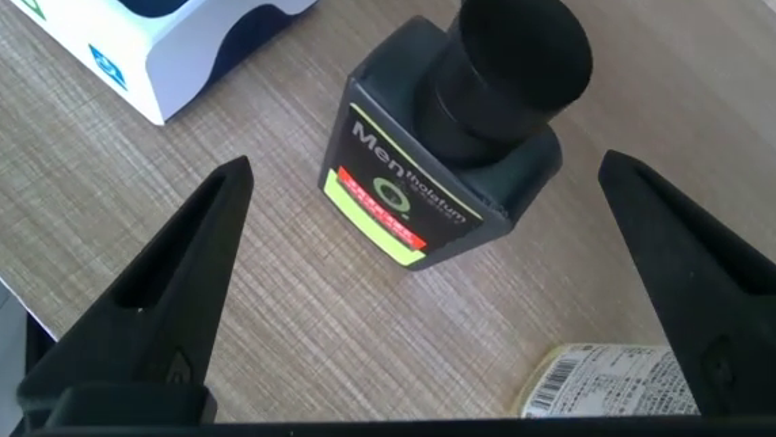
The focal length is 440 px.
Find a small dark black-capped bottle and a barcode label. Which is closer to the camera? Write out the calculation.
Small dark black-capped bottle: at (442, 158), depth ≈ 11.7 cm
Barcode label: at (546, 394), depth ≈ 18.7 cm
Depths: 11.7 < 18.7
Closer to the camera: small dark black-capped bottle
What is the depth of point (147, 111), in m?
0.189
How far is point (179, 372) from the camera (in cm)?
7.6
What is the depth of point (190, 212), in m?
0.094
